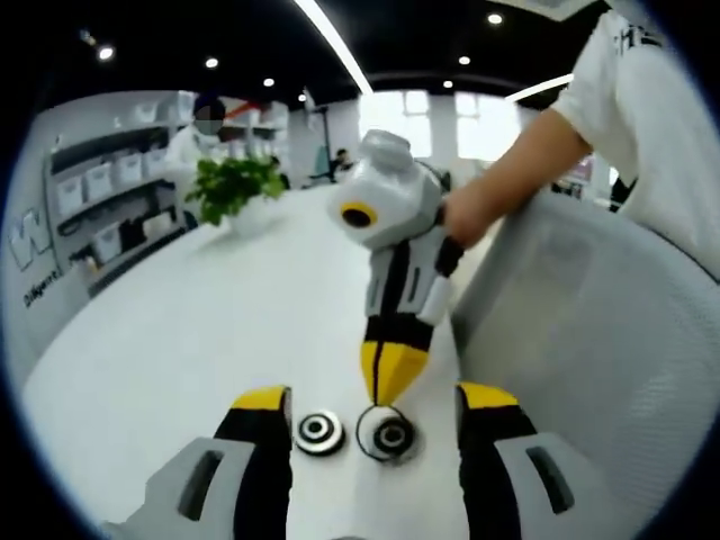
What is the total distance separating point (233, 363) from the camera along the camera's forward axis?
252 millimetres

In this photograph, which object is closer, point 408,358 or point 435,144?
point 408,358

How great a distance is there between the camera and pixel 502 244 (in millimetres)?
247

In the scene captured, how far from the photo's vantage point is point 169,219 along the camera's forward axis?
5.793ft

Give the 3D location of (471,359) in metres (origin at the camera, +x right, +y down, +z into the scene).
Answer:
(0.126, 0.100, 0.258)

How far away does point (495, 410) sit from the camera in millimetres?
74

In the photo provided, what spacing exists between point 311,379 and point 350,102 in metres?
5.177

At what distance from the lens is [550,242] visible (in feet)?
0.599

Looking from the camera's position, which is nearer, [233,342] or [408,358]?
[408,358]

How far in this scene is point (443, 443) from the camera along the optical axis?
0.517 ft

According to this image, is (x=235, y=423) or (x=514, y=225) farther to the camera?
(x=514, y=225)

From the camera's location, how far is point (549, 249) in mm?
183

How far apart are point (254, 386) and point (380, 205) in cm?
22.5

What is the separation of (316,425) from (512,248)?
26.5 centimetres

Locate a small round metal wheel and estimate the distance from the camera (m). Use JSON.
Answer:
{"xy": [393, 437], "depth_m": 0.153}

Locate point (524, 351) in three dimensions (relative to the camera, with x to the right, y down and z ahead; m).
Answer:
(0.155, 0.074, 0.191)

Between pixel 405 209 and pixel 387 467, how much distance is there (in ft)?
0.644

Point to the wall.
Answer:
(33, 241)

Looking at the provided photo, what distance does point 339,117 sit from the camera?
405.6 cm
